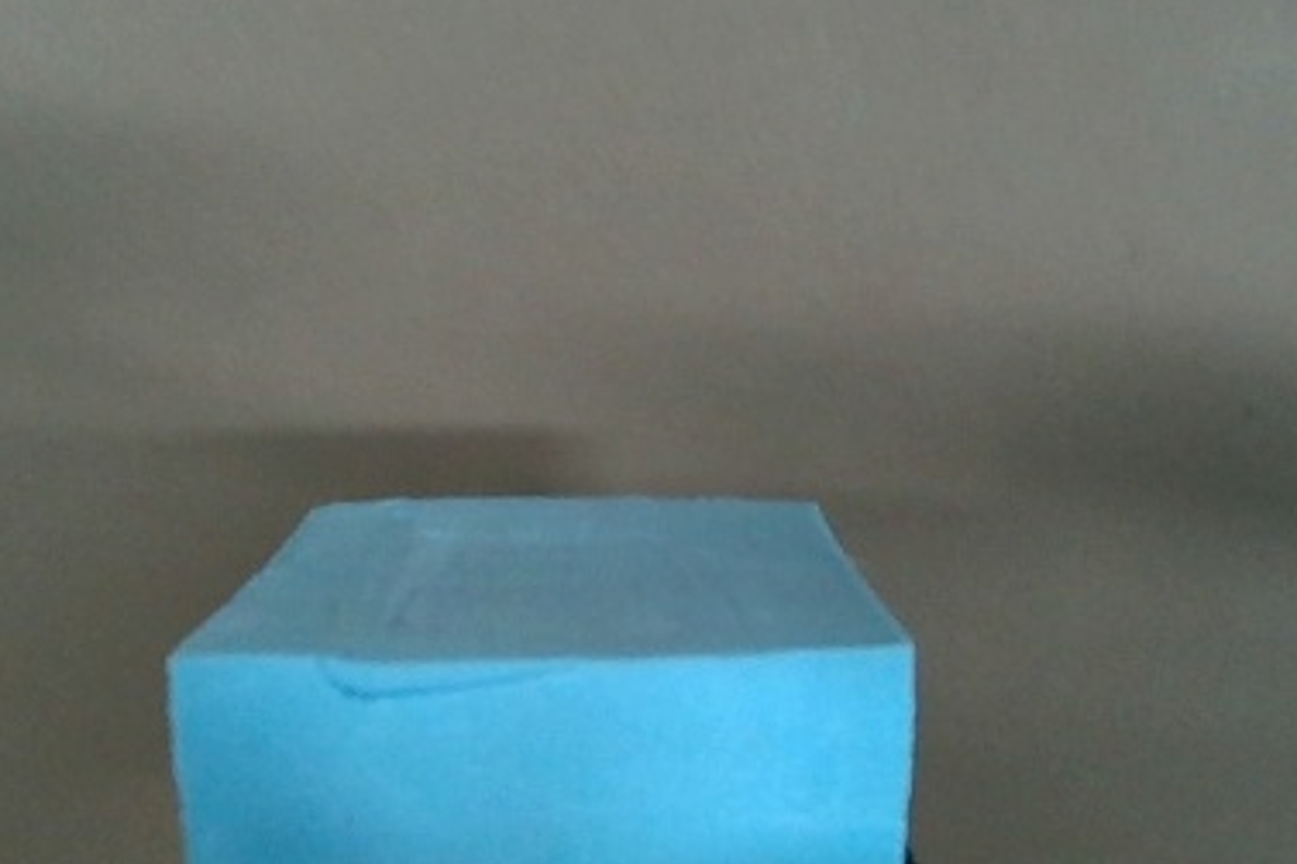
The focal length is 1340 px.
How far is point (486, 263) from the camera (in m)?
0.203
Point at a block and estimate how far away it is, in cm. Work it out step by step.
Position in the image: (545, 772)
Edges: (187, 846), (903, 846)
Size in pixels = 903 - 187 = 716 px
Real size: about 6.0 cm
Distance from the camera = focal length * real size / size in pixels = 1340 * 6.0 / 716 = 11.2 cm
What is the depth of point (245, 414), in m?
0.201
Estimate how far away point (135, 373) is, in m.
0.198
